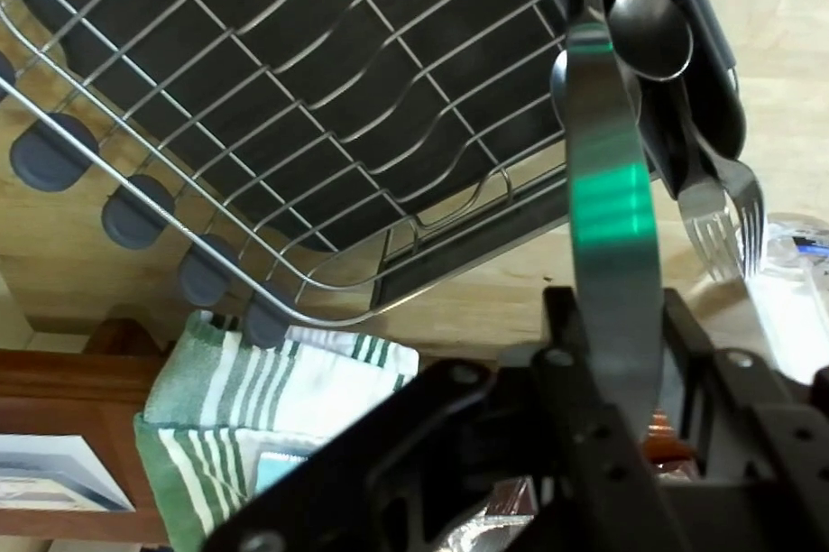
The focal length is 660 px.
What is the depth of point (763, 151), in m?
0.538
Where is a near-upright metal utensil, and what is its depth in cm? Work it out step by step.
Position in the image: (609, 179)
Edges: (568, 190), (649, 182)
Size in the image = √((649 − 568)² + (190 − 182)²) = 81 px
Real size ≈ 1.9 cm
Depth = focal length × real size ÷ size in the image = 660 × 1.9 ÷ 81 = 15.5 cm
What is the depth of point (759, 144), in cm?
53.5
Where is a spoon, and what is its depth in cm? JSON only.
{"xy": [649, 25], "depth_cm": 29.9}
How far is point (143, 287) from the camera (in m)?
0.667
